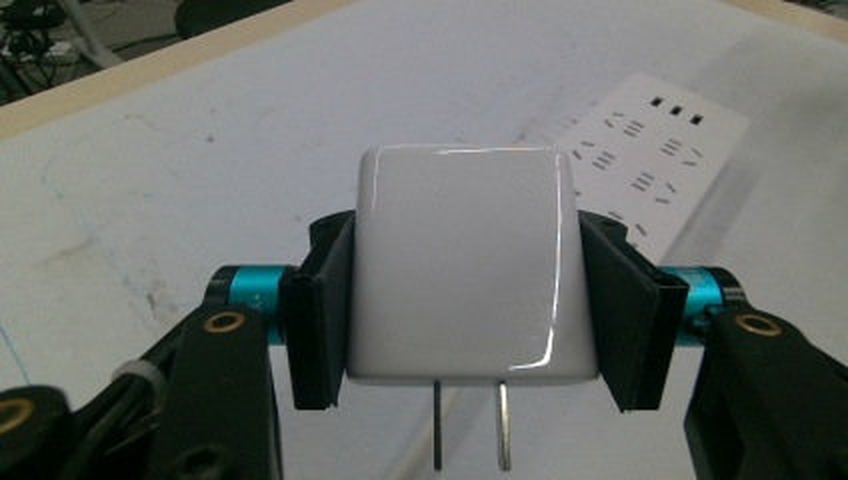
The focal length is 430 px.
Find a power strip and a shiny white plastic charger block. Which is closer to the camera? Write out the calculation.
Power strip: at (649, 147), depth ~ 26.8 cm
Shiny white plastic charger block: at (473, 301), depth ~ 9.2 cm
Depths: 9.2 < 26.8
Answer: shiny white plastic charger block
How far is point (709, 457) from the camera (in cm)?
7.0
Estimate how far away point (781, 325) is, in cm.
7.0
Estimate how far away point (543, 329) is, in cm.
9.0
